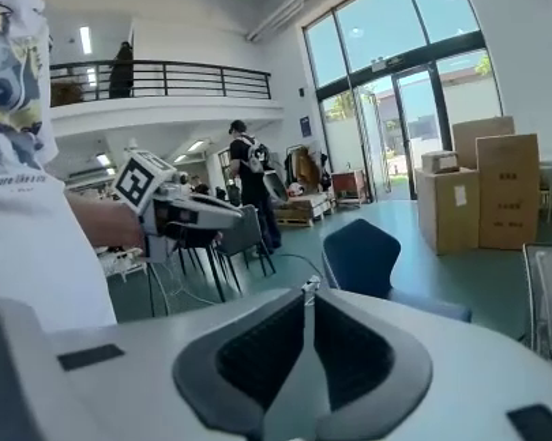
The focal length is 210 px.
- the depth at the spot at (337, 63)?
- 3.57 m
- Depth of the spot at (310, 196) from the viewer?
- 3.81 m
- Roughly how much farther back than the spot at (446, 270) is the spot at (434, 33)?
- 0.52 m
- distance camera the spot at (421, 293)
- 1.32 m
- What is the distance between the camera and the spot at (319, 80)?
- 4.08 m
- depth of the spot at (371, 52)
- 2.94 m
